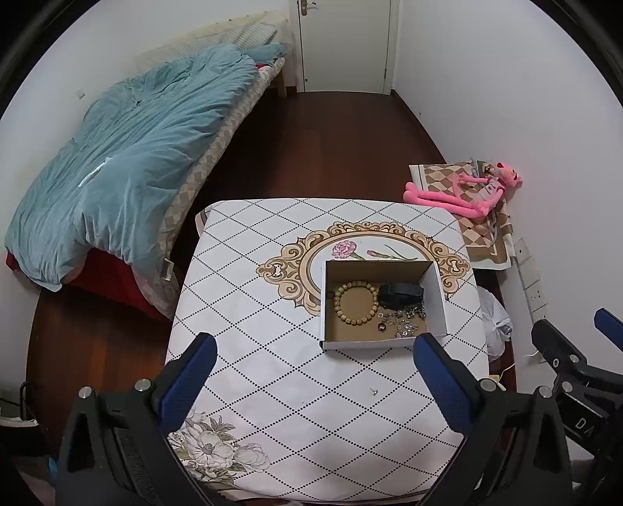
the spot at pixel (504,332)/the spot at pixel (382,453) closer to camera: The spot at pixel (382,453)
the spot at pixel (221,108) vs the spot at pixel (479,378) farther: The spot at pixel (221,108)
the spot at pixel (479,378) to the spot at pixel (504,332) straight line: 45.4 cm
